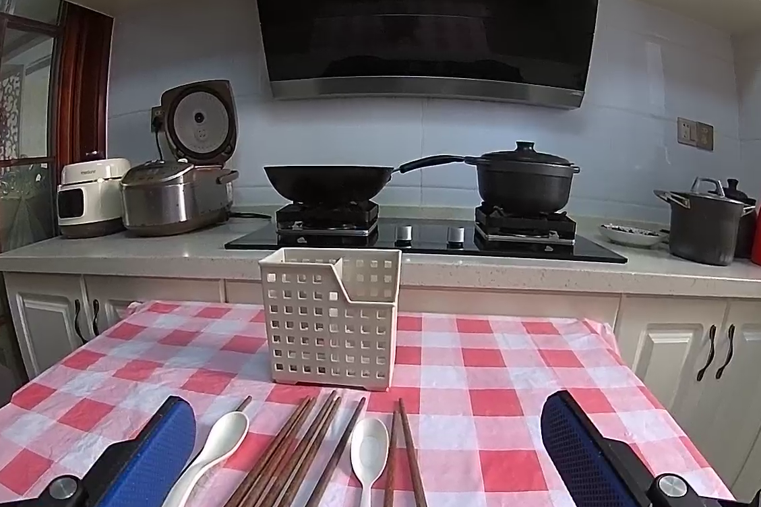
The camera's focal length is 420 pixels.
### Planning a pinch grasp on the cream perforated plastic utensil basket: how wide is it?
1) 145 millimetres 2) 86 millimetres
1

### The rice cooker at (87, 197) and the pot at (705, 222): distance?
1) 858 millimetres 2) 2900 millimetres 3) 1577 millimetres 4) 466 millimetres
3

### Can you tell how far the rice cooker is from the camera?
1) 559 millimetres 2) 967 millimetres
2

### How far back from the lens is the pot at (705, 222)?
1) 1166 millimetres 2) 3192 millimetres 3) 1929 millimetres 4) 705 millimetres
4

